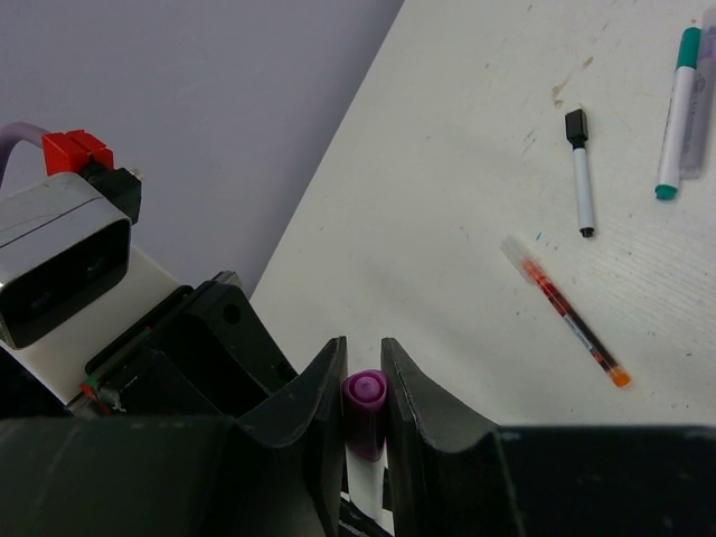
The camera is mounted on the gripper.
The teal pen located at [677, 112] is how far from the camera (cm)?
29.0

What's the distance from my viewpoint to pixel [633, 68] (cm)?
33.0

How far does the camera sit from the black-capped pen located at [580, 168] (cm)?
33.5

Let me know the depth of the red-orange pen located at [565, 313]. Answer in cm.
31.6

If I'm looking through this camera, how far away is pixel [425, 310] (cm)?
41.8

Do you think the magenta pen cap located at [365, 394] or pixel [355, 359] is closer to the camera?
magenta pen cap located at [365, 394]

So which is further, pixel [536, 276] or pixel [263, 91]?
pixel [263, 91]

